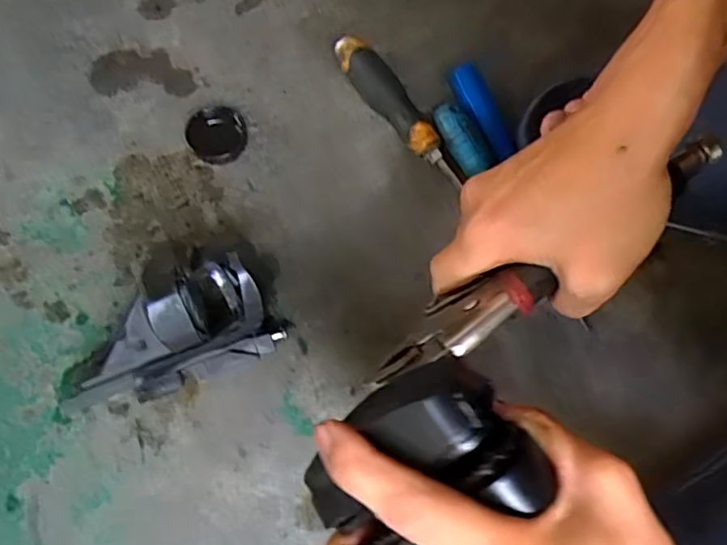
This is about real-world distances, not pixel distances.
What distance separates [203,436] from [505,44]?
39.3 cm

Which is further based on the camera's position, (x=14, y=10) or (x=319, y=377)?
(x=14, y=10)

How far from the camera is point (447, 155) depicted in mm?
472

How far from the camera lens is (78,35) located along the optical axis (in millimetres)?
502

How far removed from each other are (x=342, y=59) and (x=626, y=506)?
376 mm

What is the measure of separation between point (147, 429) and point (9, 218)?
18.8 centimetres

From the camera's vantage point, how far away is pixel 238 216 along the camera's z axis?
1.500 feet

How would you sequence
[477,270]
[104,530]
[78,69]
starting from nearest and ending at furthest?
[477,270] → [104,530] → [78,69]

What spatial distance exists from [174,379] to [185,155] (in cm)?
17.6

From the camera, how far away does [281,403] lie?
0.42 metres

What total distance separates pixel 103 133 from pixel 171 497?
27.4 centimetres

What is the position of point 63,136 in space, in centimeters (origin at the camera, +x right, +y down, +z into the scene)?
(-23.1, -10.5, 47.5)

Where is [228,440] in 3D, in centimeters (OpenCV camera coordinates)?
(-9.0, 11.2, 41.3)

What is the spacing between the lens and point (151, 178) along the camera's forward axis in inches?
18.44

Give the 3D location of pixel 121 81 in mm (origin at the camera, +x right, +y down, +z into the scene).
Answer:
(-193, -152, 491)

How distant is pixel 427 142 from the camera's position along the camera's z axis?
47.0 centimetres

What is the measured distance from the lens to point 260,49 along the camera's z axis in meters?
0.51

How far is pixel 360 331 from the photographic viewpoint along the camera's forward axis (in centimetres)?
44.6

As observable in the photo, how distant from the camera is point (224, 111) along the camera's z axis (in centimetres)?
48.2

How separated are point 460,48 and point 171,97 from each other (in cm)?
23.9

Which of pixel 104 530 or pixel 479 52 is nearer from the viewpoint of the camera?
pixel 104 530

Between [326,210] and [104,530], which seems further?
[326,210]

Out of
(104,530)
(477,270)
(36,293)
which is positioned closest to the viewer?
(477,270)
